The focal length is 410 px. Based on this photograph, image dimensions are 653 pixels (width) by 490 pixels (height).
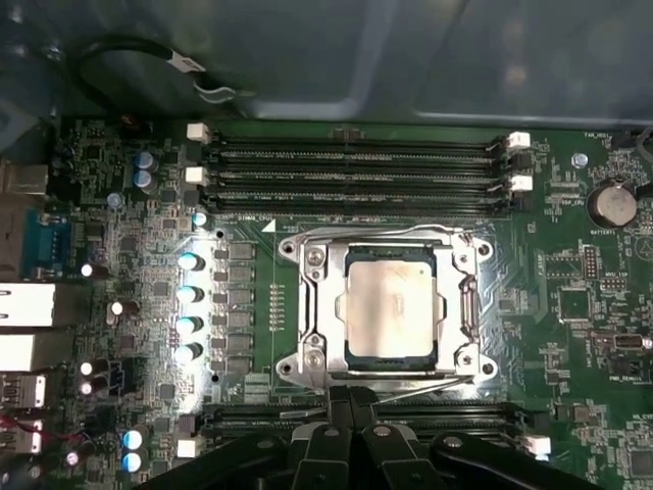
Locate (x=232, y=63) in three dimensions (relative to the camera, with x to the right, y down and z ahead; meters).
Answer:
(-0.036, -0.073, 0.159)

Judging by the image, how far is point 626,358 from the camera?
194 millimetres

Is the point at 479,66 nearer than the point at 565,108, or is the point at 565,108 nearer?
the point at 479,66

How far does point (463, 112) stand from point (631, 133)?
9.0 cm

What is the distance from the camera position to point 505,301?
194 millimetres

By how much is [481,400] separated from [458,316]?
0.134 ft

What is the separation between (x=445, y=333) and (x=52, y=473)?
0.184 meters

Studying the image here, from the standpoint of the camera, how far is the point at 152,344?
0.603 ft

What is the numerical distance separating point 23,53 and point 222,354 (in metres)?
0.136

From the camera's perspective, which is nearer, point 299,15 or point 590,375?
point 299,15

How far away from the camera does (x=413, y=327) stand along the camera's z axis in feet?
0.600

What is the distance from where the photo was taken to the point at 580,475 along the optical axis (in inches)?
7.35

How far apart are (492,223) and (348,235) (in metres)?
0.072

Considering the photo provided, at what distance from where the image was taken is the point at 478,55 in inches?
5.85

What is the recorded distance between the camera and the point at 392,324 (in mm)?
183

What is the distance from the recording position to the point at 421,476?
88mm

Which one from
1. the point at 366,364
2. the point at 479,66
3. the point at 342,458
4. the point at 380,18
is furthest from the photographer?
the point at 366,364

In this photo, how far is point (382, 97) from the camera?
181 mm

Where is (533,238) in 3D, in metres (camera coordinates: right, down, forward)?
(0.103, -0.006, 0.198)

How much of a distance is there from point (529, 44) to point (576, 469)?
18.7cm

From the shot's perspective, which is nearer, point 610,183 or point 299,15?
point 299,15

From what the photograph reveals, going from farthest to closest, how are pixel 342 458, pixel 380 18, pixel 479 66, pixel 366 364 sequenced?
pixel 366 364, pixel 479 66, pixel 380 18, pixel 342 458

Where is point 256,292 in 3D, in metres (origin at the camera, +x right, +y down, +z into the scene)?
(-0.031, 0.020, 0.189)
